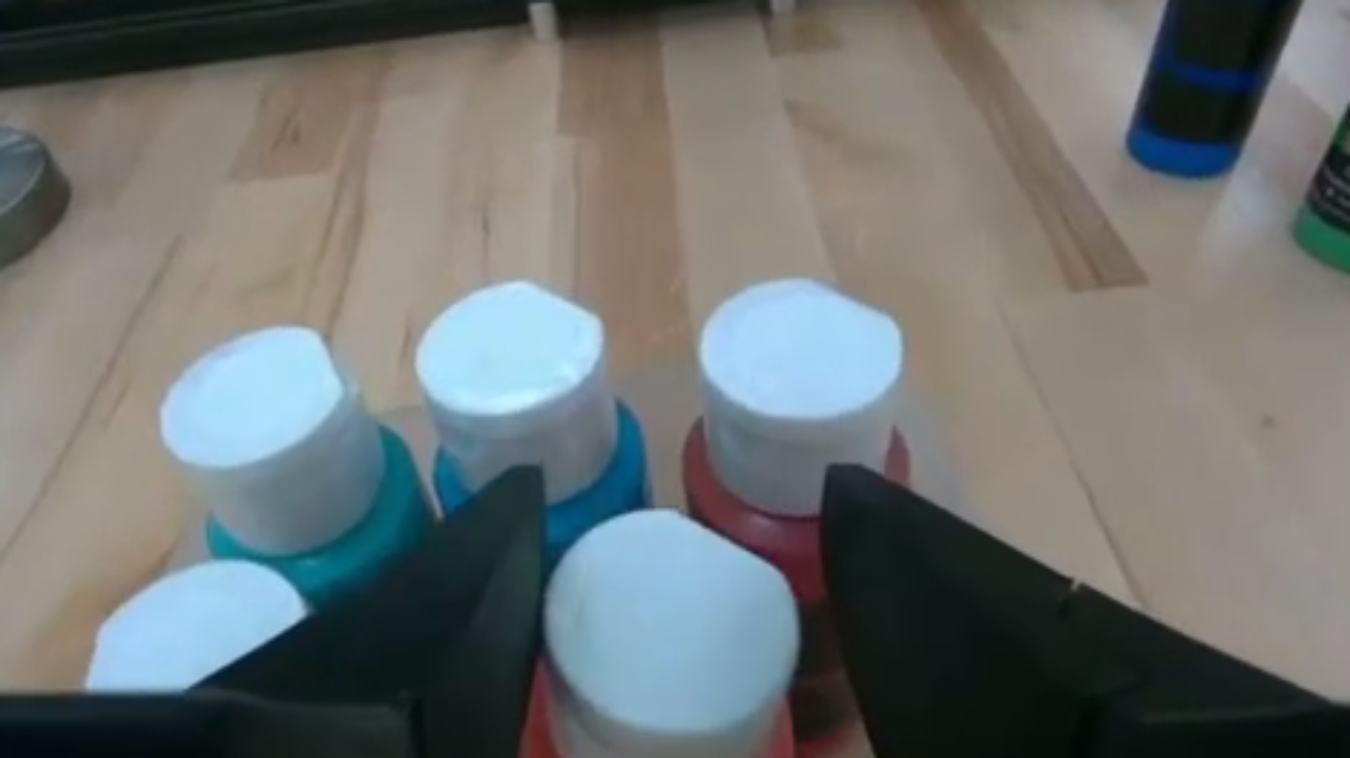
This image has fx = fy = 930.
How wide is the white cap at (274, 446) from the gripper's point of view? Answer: about 2.4 cm
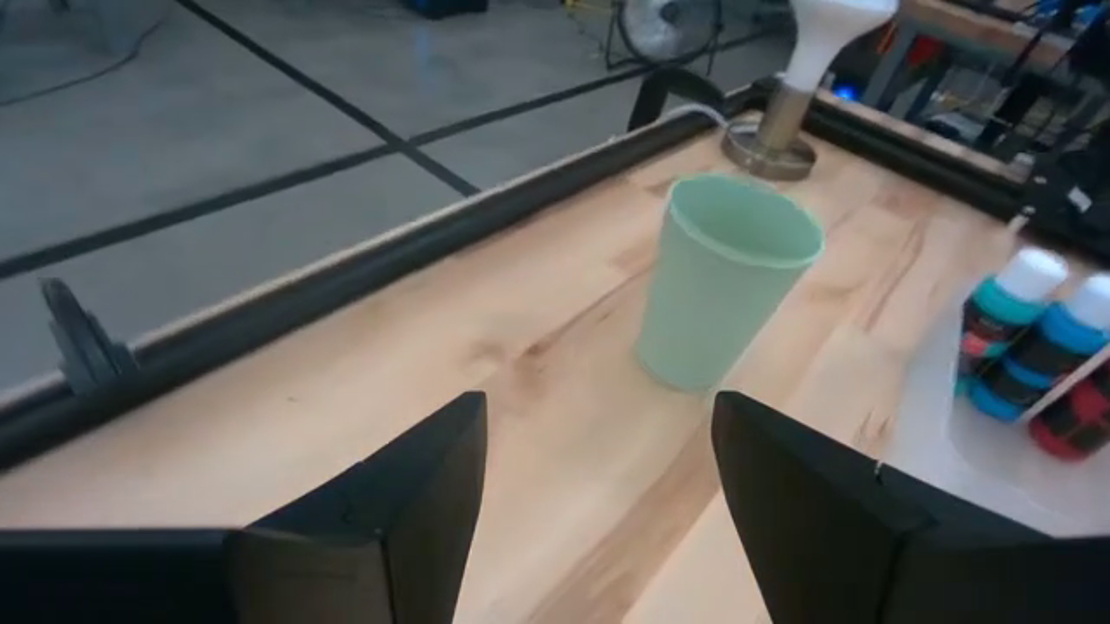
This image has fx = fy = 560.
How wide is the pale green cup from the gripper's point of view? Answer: about 6.9 cm
